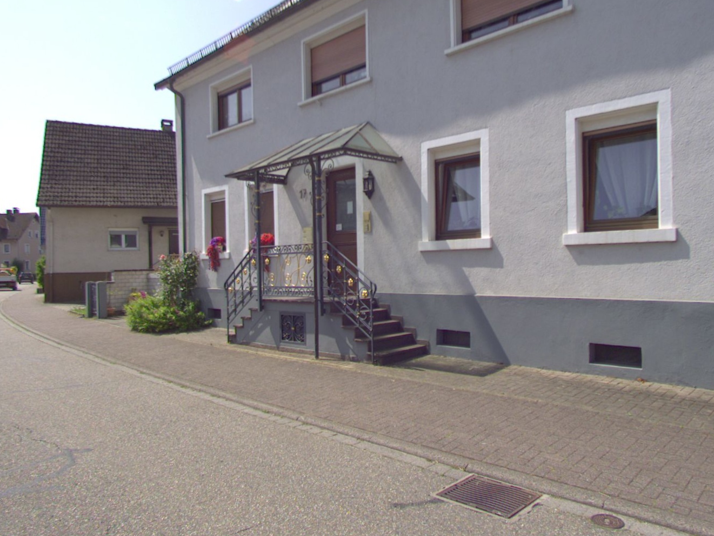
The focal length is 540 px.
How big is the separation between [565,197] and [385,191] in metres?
3.02

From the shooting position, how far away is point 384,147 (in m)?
8.74

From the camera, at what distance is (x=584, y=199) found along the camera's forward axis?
261 inches

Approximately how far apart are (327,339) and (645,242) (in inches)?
178

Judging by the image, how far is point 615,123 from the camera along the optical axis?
255 inches

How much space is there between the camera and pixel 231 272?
12115 mm

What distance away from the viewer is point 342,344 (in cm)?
810

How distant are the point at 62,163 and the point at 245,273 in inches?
802

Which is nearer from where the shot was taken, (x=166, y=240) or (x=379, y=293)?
(x=379, y=293)

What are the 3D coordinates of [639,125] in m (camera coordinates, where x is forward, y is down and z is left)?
(6.20, -1.60, -3.27)

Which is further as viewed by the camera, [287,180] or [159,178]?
[159,178]

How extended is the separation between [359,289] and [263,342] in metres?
1.95

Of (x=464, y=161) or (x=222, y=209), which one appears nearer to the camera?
(x=464, y=161)

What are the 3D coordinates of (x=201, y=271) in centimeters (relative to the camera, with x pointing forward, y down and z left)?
(1300, 9, 373)

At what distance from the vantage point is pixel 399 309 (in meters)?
8.52

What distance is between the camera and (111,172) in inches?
1088

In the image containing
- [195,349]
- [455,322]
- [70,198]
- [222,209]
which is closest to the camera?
[455,322]

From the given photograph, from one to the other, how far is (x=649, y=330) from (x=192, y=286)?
33.8ft

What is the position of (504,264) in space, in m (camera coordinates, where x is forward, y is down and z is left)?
(7.33, -0.04, -2.01)

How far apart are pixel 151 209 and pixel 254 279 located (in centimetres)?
1711

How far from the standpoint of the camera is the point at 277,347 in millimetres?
9182

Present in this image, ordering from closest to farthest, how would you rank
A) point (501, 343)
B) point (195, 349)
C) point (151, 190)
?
point (501, 343)
point (195, 349)
point (151, 190)

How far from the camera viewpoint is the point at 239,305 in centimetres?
1177
